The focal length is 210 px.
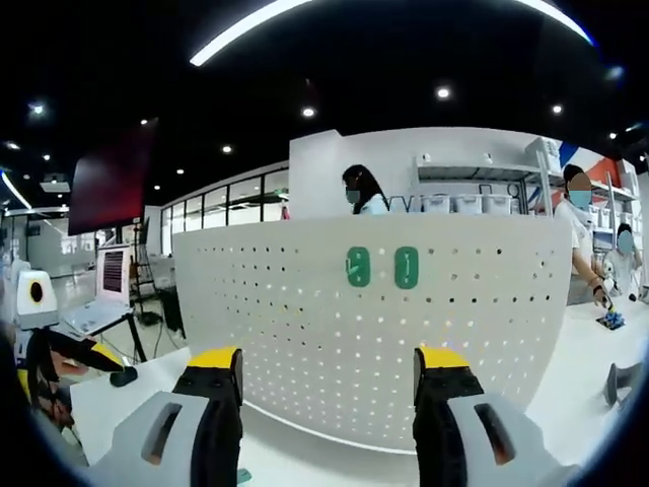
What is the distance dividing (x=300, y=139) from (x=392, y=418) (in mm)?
3161

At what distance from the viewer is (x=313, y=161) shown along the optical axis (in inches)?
106.22

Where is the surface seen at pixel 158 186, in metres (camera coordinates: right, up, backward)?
(-4.509, 1.736, -4.208)

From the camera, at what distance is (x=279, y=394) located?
30.7cm

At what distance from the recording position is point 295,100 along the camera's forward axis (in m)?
2.38

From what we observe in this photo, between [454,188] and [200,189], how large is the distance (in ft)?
18.35

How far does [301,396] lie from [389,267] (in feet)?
0.82

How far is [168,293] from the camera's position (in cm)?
199.4

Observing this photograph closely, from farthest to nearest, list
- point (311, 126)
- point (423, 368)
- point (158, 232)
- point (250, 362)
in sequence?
point (158, 232) > point (311, 126) > point (250, 362) > point (423, 368)

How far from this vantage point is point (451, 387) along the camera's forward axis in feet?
0.20

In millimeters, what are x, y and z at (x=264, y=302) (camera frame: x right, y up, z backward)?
(-93, -75, -298)

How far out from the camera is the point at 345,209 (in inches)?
102.89

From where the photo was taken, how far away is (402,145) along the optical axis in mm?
2387

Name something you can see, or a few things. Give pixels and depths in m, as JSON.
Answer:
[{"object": "upright white perforated pegboard", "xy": [304, 336], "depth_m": 0.272}]

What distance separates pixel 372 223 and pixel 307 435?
1.232 ft

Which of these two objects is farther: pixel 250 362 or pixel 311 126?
pixel 311 126

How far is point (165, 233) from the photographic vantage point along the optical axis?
16.314ft

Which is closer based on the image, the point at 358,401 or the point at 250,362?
the point at 358,401
